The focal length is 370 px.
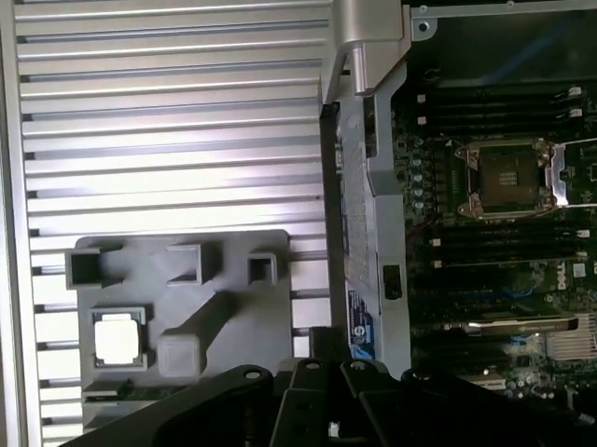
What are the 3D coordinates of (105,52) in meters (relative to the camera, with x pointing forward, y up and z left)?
(0.376, 0.181, 0.199)

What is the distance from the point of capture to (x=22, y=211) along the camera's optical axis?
37.9 centimetres

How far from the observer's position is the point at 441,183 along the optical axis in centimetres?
35.2

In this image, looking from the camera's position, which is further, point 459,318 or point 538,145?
point 538,145

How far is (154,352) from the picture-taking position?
376 millimetres

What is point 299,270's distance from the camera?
38.0cm

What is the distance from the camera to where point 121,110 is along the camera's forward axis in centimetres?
37.7

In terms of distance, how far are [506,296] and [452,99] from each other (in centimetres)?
19.7

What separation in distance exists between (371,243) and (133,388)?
30.3cm

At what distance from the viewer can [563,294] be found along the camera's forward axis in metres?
0.363

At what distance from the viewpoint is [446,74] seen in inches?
12.97

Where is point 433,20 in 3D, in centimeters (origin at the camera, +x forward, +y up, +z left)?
(20.9, 11.9, -7.7)

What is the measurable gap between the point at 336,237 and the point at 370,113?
0.522ft

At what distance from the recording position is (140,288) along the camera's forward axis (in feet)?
1.225

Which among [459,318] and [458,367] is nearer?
[459,318]

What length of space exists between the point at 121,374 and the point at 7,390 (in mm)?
123

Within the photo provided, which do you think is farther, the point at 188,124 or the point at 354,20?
the point at 188,124
